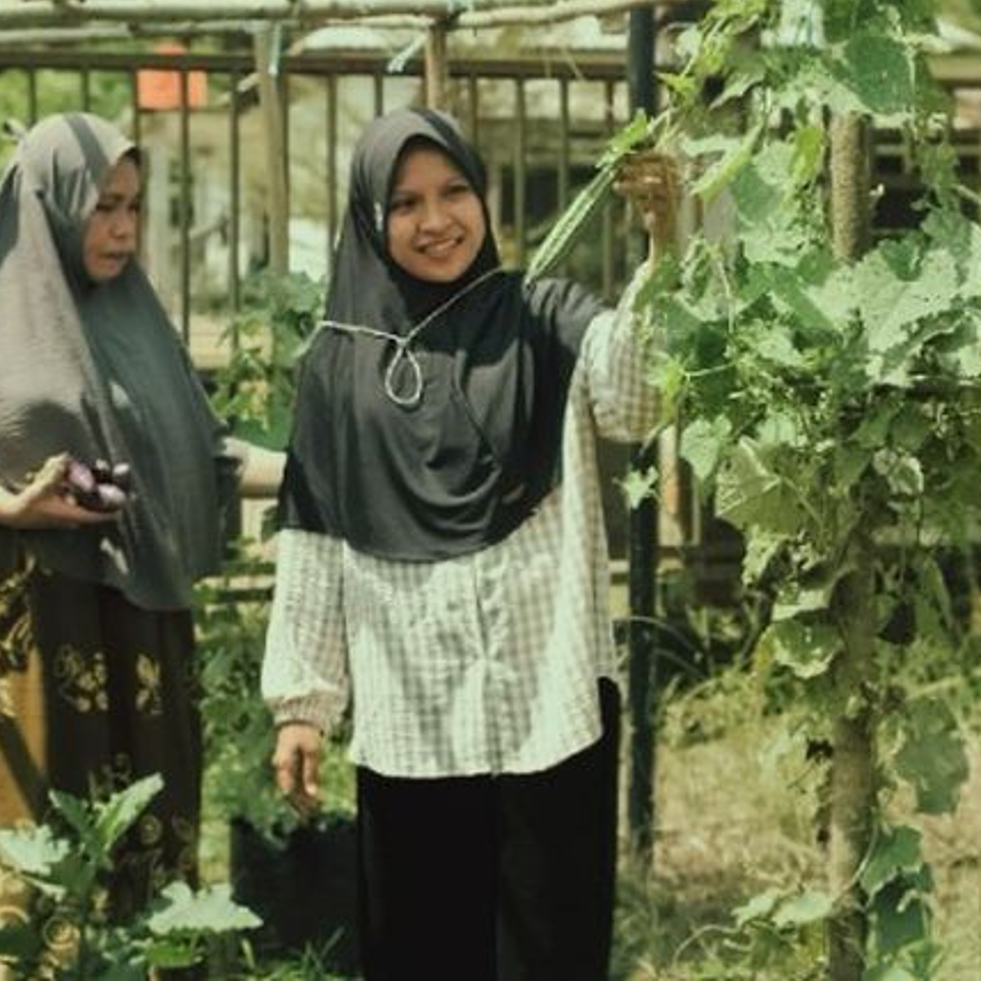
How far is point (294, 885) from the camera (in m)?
5.500
